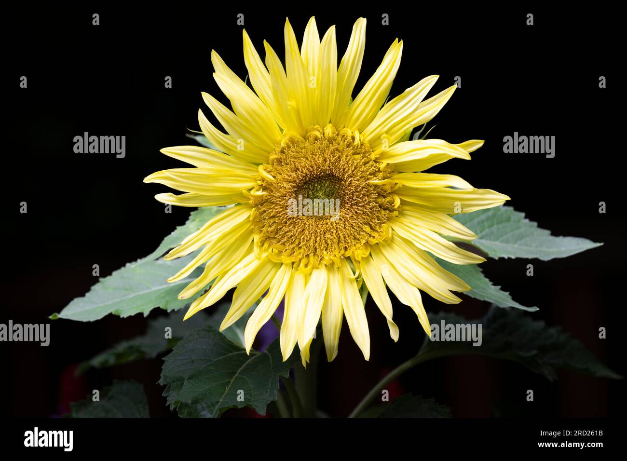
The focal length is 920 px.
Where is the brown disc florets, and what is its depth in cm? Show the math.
Position in the image: (321, 198)
Edge pixels: (257, 244), (376, 161)
Span in the image = √((376 - 257)² + (244 - 161)²) = 145 px
Real span ≈ 7.1 cm
Distance = focal length · real span / span in the image = 920 · 7.1 / 145 = 45.0 cm
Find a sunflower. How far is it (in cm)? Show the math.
Position in the image: (327, 173)
Edge pixels: (287, 22), (367, 359)
Span in the image = √((367 - 287)² + (359 - 22)²) = 346 px
Real span ≈ 16.3 cm
Distance = focal length · real span / span in the image = 920 · 16.3 / 346 = 43.3 cm
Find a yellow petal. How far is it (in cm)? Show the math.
Position in the image: (453, 198)
Edge pixels: (395, 192), (509, 198)
Span in the image = √((509 - 395)² + (198 - 192)²) = 114 px
Real span ≈ 5.2 cm
Distance = focal length · real span / span in the image = 920 · 5.2 / 114 = 42.0 cm
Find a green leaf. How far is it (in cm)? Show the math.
Position in the image: (516, 343)
Edge pixels: (431, 328), (621, 377)
Span in the image = √((621 - 431)² + (377 - 328)²) = 196 px
Real span ≈ 11.1 cm
Distance = focal length · real span / span in the image = 920 · 11.1 / 196 = 52.1 cm
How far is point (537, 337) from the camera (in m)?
0.53
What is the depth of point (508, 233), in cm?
50.2
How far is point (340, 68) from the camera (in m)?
0.42
